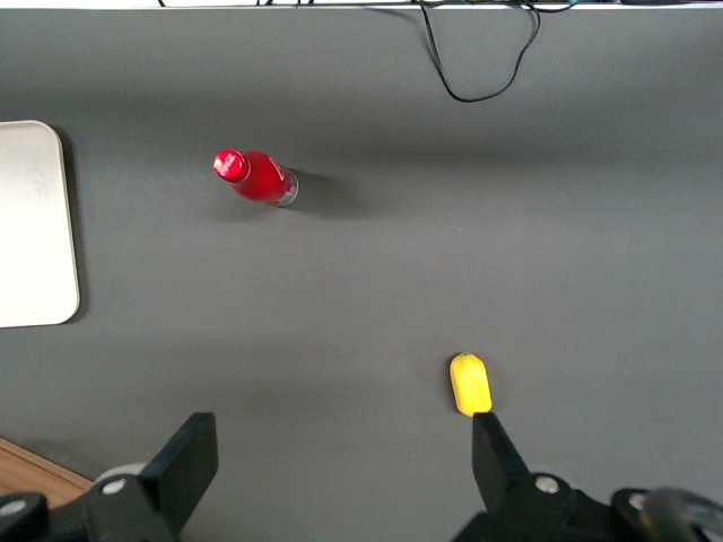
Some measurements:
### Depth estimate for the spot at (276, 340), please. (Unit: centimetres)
Close to 62.4 centimetres.

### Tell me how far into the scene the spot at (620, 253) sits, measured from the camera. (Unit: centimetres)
Depth: 60.6 centimetres.

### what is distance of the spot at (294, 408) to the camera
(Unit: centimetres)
I'd estimate 63.3 centimetres.

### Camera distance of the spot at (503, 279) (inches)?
It's about 24.0 inches away.

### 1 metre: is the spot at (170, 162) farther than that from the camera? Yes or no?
no

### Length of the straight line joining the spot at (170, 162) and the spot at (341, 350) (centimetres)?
Roughly 34.5 centimetres.

